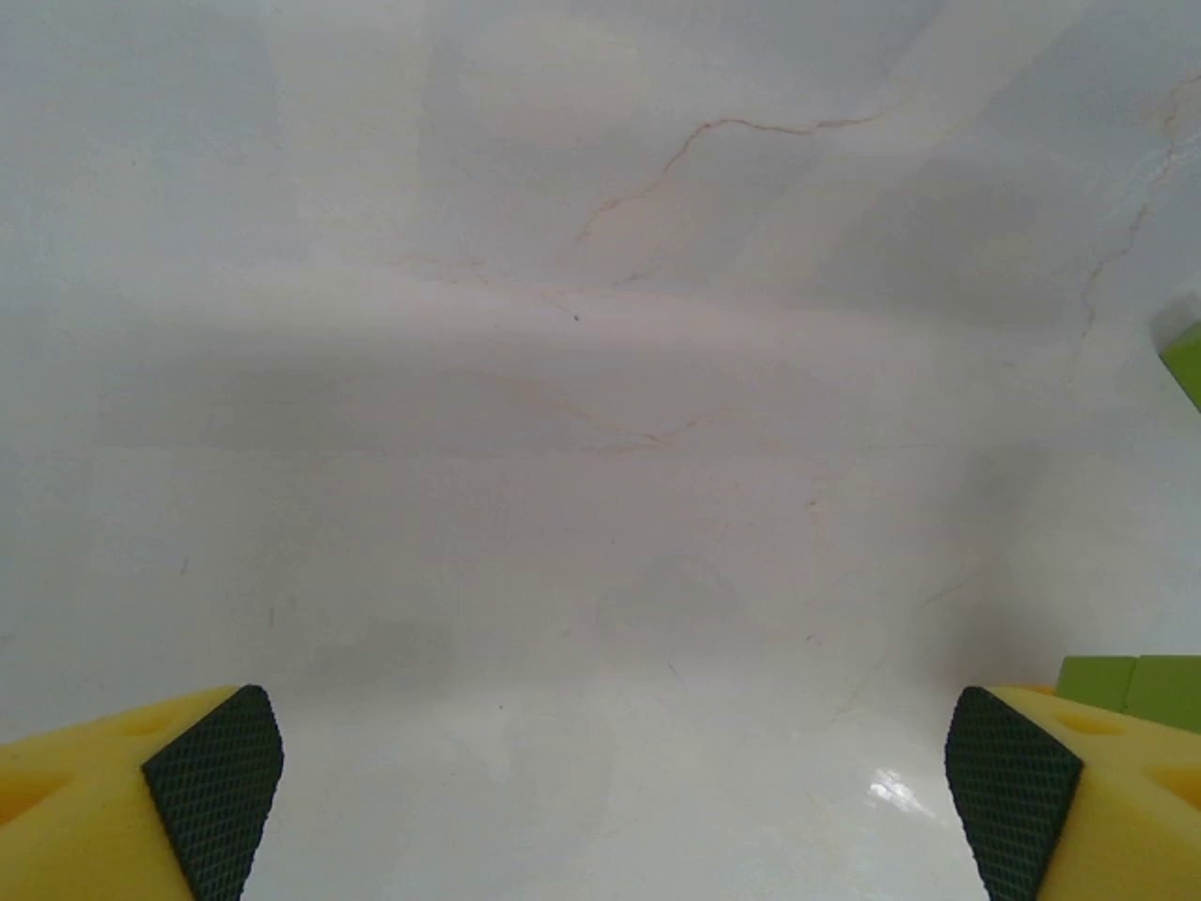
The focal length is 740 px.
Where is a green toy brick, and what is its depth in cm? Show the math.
Pixel: (1091, 680)
Edge pixels: (1062, 670), (1126, 685)
Apparent span = sqrt((1126 - 1062)^2 + (685 - 670)^2) = 66 px
Real span: about 1.6 cm
Distance from the camera = focal length * real span / apparent span = 740 * 1.6 / 66 = 17.9 cm
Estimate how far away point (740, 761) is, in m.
0.19
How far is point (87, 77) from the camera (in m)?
0.19
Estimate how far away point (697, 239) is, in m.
0.23
